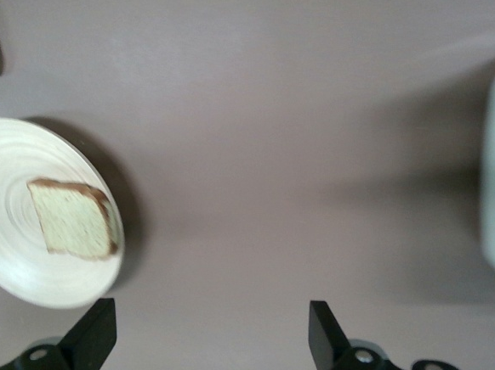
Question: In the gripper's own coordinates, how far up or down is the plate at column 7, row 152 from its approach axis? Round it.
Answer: up: 8 cm

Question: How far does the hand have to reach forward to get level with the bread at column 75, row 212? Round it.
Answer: 28 cm

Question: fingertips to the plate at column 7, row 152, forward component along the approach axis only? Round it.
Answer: 31 cm

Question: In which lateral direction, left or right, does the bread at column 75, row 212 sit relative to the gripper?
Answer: left

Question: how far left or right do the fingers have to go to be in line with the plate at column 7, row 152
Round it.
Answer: left: 31 cm

